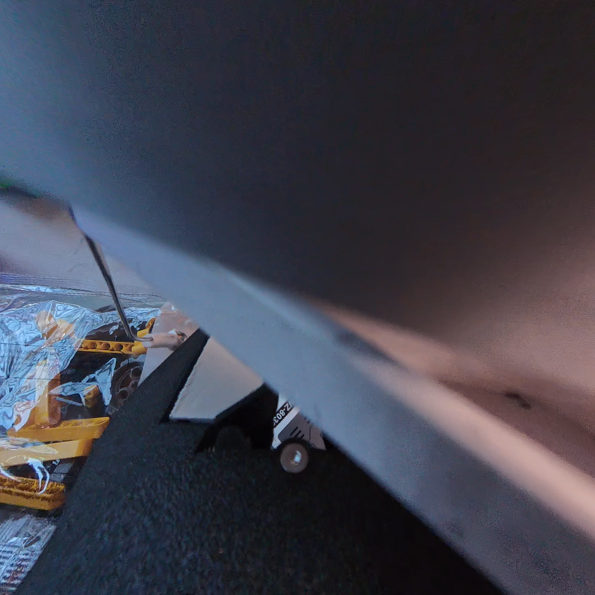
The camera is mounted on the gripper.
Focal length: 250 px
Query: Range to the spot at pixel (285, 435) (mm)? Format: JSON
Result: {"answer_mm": 158}
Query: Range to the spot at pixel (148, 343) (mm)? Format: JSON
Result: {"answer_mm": 163}
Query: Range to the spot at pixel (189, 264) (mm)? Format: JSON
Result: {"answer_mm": 39}
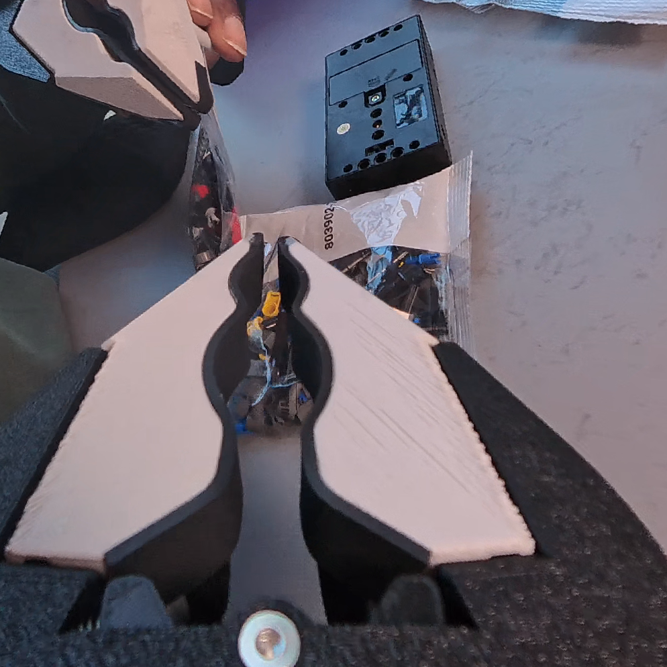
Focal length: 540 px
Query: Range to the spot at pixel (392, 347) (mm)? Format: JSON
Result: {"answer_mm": 98}
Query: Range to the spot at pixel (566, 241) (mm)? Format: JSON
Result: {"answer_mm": 219}
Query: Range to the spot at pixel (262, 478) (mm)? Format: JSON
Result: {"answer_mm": 225}
